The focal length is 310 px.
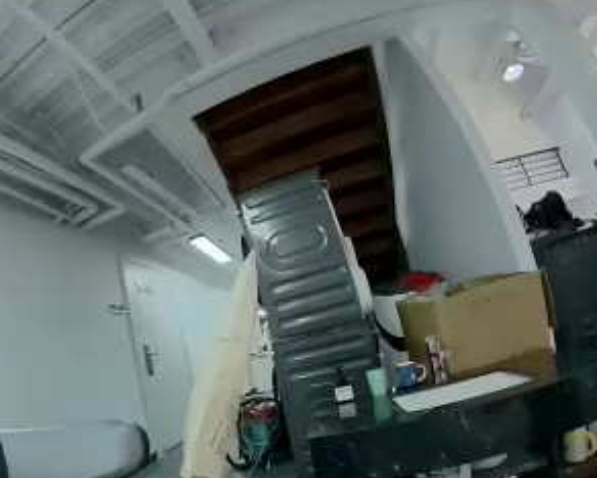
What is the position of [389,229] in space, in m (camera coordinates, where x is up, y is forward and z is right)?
(0.098, 2.980, 0.824)

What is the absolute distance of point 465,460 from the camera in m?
0.66

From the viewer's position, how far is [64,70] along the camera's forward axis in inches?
55.04

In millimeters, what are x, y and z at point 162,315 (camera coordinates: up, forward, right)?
(-799, 3066, -1457)

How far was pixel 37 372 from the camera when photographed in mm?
1322

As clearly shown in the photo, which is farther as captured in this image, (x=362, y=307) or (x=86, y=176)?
(x=86, y=176)

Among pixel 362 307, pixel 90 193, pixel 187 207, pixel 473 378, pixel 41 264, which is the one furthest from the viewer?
pixel 187 207

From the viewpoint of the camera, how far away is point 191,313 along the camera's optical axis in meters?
3.76

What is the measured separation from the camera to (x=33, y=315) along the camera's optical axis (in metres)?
1.48

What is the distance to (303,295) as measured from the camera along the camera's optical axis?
60.76 inches

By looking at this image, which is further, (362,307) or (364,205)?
(364,205)

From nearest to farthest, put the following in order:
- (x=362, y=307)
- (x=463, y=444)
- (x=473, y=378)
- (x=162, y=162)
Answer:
(x=463, y=444) < (x=473, y=378) < (x=362, y=307) < (x=162, y=162)

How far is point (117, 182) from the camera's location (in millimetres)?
2075

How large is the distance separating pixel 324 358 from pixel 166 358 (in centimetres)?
211.7

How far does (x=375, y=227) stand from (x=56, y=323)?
2747mm

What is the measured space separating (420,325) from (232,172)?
5.563 feet

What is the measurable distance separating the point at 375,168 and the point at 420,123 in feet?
1.91

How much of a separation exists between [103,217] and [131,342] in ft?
3.81

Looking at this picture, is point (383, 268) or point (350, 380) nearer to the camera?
point (350, 380)

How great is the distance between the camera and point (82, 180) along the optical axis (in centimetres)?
188.1

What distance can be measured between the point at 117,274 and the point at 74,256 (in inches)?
20.84

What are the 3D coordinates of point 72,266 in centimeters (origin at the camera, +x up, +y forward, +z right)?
(-13.0, 201.8, -175.0)

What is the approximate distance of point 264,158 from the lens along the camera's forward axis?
244.5cm
